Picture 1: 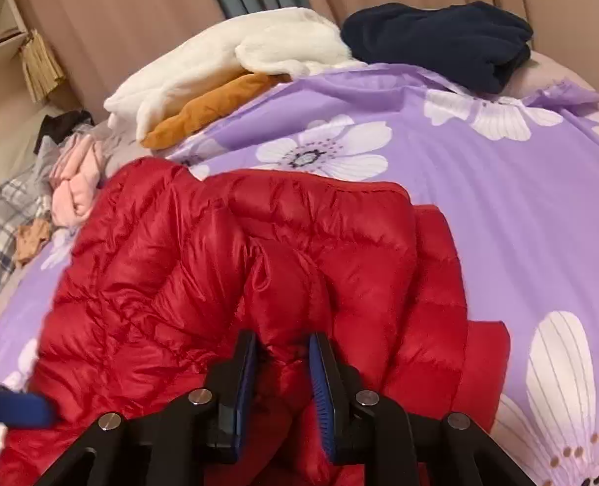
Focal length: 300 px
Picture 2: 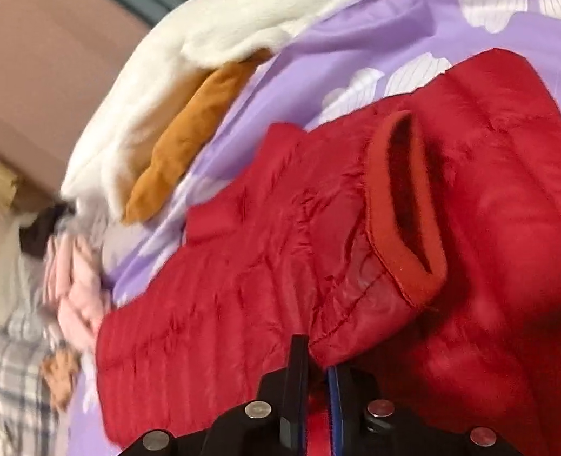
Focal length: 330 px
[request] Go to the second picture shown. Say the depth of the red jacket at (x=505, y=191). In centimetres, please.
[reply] 9.9 centimetres
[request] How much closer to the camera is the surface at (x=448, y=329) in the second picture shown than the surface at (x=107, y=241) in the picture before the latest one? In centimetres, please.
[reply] 4.3 centimetres
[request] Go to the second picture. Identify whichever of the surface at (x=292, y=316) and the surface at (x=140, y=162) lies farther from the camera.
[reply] the surface at (x=140, y=162)
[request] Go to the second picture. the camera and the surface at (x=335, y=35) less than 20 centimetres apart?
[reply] no
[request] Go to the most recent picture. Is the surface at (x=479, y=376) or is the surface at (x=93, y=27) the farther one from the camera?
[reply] the surface at (x=93, y=27)
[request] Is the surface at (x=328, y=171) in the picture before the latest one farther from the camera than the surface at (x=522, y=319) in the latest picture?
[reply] yes
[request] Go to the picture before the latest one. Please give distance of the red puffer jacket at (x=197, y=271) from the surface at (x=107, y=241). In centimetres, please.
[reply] 7.5 centimetres
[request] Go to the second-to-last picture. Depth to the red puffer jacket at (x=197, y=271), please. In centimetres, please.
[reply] 11.8 centimetres
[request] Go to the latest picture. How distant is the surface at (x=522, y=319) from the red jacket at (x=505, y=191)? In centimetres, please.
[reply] 4.6 centimetres
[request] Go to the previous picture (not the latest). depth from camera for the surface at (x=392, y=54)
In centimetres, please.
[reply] 40.6 centimetres
